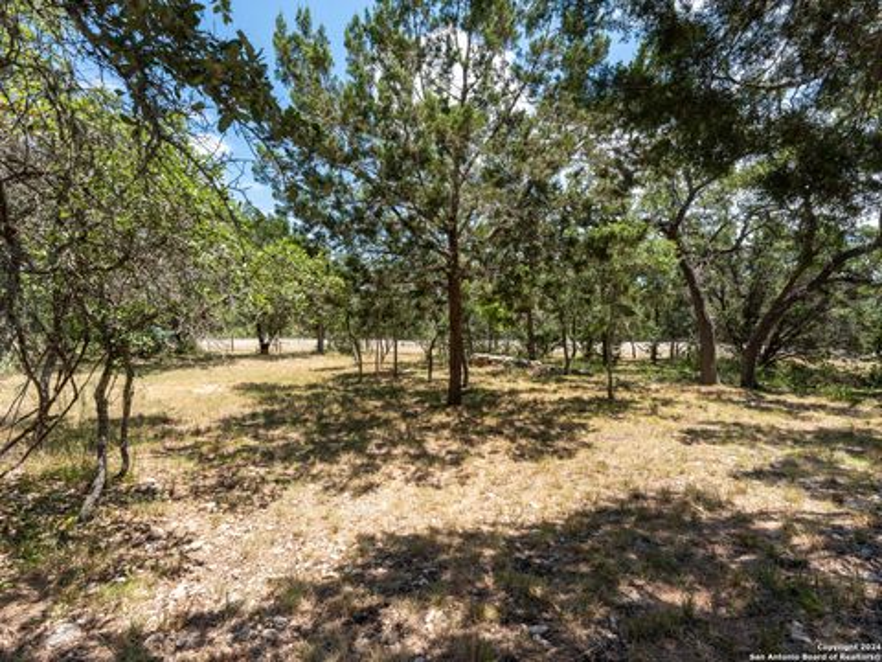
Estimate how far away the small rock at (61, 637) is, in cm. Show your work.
Opposite edges: (45, 640), (82, 631)
Physical span ≈ 25.6 cm
Apparent span = √((82 - 45)² + (640 - 631)²) = 38 px
Focal length ≈ 430 px
Depth = focal length · physical span / apparent span = 430 · 25.6 / 38 = 289.7 cm
